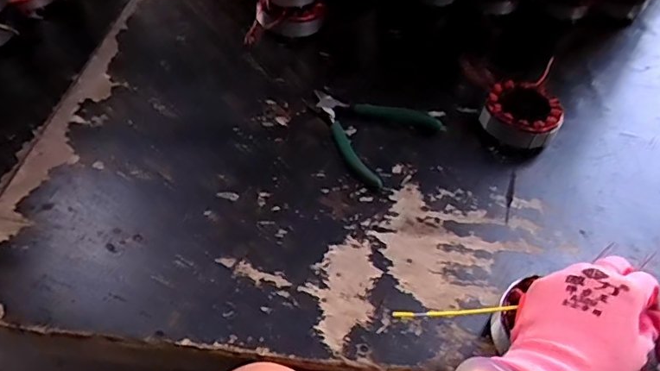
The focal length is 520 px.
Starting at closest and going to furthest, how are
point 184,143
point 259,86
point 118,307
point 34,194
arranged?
1. point 118,307
2. point 34,194
3. point 184,143
4. point 259,86

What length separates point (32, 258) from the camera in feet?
1.387

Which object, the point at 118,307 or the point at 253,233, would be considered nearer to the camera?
the point at 118,307

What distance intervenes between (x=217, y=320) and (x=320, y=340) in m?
0.082

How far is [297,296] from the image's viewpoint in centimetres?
42.8

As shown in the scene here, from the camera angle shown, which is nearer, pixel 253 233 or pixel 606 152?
pixel 253 233

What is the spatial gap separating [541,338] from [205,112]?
402mm

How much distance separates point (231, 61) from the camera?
630mm

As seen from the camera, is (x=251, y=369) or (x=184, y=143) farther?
(x=184, y=143)

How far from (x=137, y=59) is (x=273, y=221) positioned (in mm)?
280

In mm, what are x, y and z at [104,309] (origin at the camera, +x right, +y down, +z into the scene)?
(-176, 97, 402)

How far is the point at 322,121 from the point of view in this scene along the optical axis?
0.575m

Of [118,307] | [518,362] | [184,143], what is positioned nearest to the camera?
[518,362]

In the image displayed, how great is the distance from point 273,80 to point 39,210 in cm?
29.1

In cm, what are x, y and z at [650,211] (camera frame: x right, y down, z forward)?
(33.3, 2.7, 53.8)

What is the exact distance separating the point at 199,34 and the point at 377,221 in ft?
1.178

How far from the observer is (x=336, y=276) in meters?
0.445

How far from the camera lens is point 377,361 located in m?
0.396

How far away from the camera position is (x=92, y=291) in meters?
0.411

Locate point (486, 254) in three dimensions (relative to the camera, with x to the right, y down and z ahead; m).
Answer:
(0.145, 0.064, 0.478)

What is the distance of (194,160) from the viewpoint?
1.707 ft

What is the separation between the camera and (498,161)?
1.883 feet

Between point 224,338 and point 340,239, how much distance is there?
0.449ft
